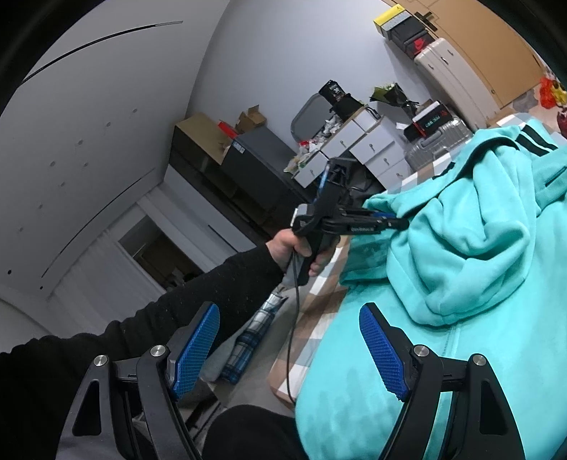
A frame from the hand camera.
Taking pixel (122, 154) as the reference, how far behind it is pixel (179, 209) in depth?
about 1.42 meters

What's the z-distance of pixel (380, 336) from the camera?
about 0.08 meters

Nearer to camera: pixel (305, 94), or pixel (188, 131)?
pixel (305, 94)

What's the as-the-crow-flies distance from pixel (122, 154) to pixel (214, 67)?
about 1.46 meters

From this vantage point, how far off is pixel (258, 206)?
about 2.61 meters

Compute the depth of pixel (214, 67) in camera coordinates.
about 1.97 meters

